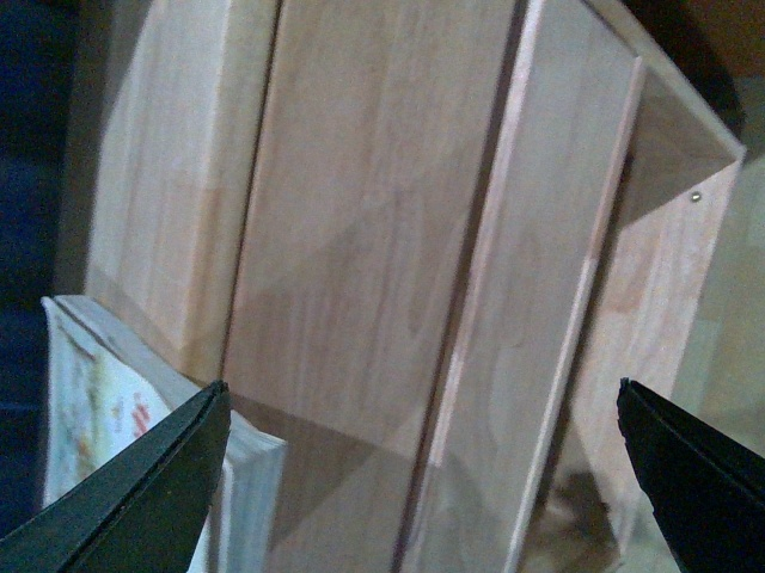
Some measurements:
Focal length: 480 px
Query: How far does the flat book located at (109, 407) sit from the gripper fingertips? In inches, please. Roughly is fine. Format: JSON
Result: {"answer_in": 6}
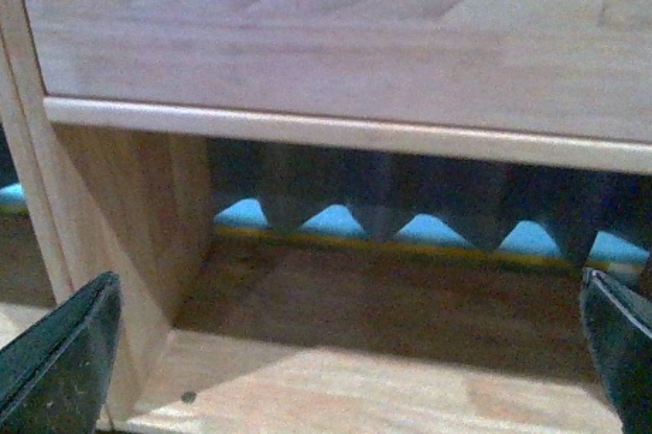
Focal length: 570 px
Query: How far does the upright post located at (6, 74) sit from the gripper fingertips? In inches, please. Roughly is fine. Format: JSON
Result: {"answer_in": 14}
